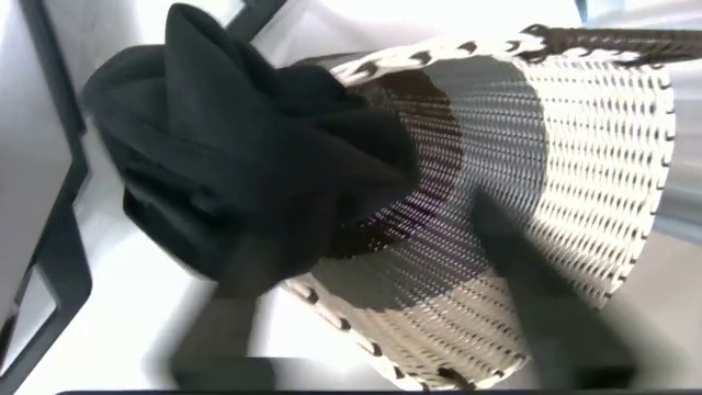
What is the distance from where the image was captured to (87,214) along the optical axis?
0.504 meters

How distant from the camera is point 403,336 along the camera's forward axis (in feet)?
1.234

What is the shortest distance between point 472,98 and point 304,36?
0.309m

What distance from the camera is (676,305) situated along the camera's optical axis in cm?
82.7

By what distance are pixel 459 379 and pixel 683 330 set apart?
840 millimetres

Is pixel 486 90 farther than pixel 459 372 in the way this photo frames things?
Yes

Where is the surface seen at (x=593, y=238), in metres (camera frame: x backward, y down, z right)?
(-0.495, 0.058, 0.349)

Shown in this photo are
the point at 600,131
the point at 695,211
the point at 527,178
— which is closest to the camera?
the point at 600,131

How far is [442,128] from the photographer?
64.2 cm

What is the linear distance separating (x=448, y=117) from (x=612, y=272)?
0.330 meters

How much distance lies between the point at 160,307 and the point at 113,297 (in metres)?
0.073

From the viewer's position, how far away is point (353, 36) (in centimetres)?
66.5

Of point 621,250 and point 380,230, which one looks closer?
point 621,250

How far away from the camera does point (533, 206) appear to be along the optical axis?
1.837ft

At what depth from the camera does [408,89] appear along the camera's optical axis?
0.597 meters

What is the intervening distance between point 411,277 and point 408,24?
506mm

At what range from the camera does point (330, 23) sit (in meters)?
0.639

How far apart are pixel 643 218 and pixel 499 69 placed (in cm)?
27.7

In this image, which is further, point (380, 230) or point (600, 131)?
point (380, 230)

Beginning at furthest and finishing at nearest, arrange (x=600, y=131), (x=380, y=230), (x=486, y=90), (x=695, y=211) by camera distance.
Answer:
1. (x=695, y=211)
2. (x=380, y=230)
3. (x=486, y=90)
4. (x=600, y=131)

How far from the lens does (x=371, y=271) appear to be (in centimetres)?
54.4

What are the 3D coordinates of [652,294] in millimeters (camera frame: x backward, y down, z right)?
(-864, 241, 757)

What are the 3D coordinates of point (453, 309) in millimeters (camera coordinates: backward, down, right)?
(-443, 141, 134)
